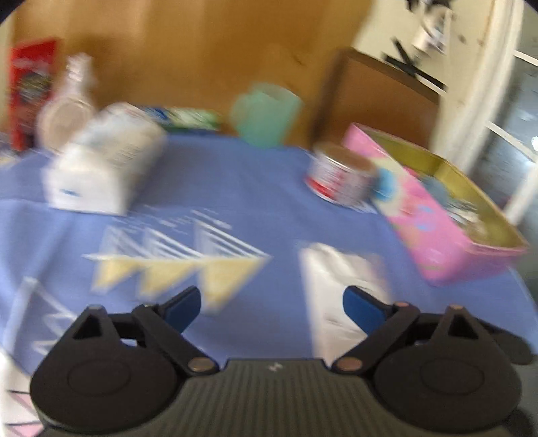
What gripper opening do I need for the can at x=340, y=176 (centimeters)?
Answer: 8.6 cm
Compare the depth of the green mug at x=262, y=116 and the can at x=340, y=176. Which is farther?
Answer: the green mug
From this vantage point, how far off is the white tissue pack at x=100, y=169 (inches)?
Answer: 6.6 in
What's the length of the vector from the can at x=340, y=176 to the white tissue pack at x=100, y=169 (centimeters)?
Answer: 25.8 cm
